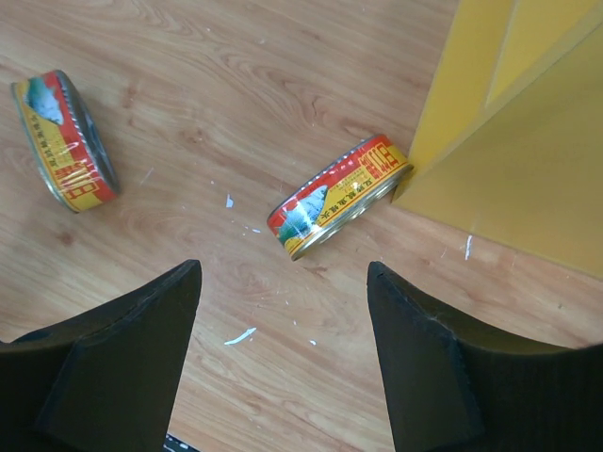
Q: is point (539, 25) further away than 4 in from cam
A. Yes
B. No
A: A.
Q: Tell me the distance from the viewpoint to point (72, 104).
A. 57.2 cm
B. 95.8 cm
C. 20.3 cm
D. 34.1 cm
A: D.
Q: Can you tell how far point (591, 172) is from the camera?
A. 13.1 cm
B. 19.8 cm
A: B.
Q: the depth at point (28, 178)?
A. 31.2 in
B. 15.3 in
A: B.
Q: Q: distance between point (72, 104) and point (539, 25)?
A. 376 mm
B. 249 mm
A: A.
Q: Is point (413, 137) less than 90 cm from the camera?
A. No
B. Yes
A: B.
